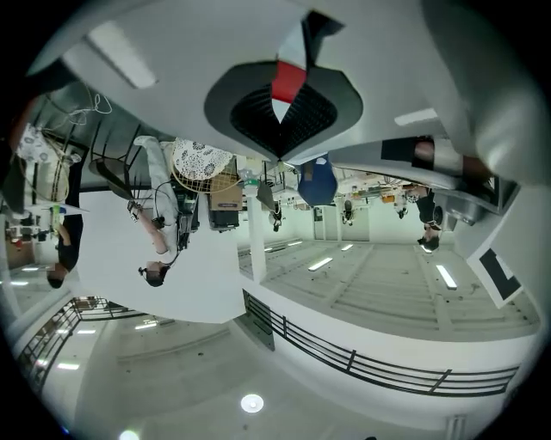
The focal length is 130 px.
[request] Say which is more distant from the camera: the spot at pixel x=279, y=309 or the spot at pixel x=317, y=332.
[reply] spot at pixel x=279, y=309
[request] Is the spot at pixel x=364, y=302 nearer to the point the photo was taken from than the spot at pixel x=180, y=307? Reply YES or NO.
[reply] YES
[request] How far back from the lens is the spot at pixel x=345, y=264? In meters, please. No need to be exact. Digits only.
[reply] 3.8
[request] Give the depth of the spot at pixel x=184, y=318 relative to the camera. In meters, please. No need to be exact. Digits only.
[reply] 2.2
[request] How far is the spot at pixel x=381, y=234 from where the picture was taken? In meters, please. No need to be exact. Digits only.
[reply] 4.7
